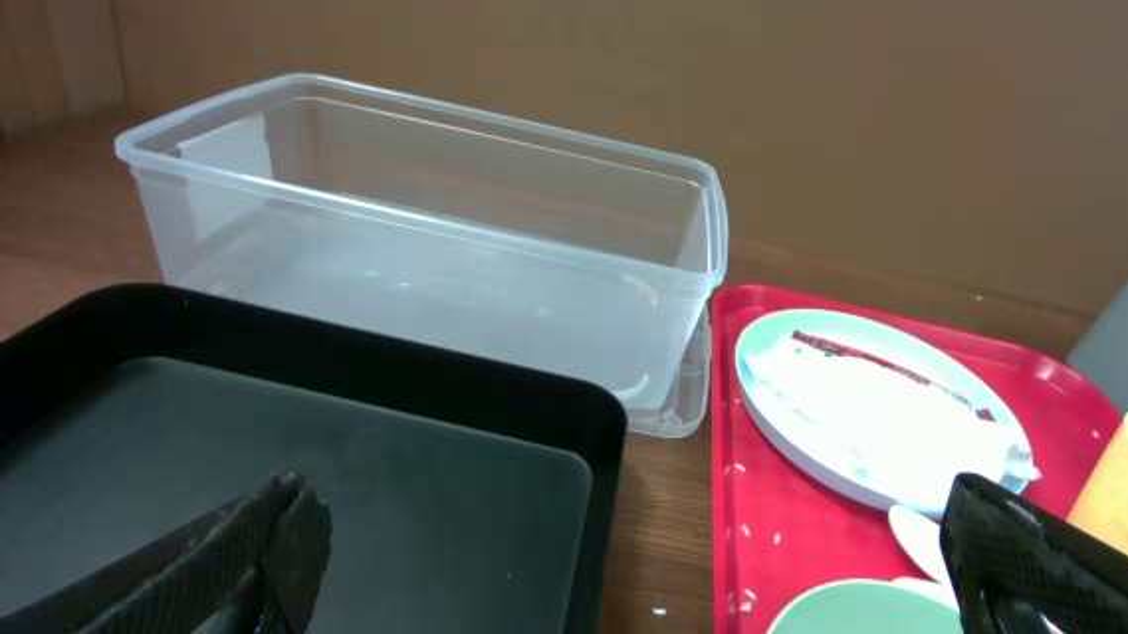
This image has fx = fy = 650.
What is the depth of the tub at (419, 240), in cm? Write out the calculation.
True size: about 28.8 cm
Edges: (134, 176), (709, 305)
Size in the image = sqrt((709 - 134)^2 + (305 - 176)^2) = 589 px
Depth = focal length * true size / size in the image = 650 * 28.8 / 589 = 31.8 cm
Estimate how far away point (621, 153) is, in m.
0.459
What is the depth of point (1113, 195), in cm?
59.0
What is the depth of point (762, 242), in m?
0.632
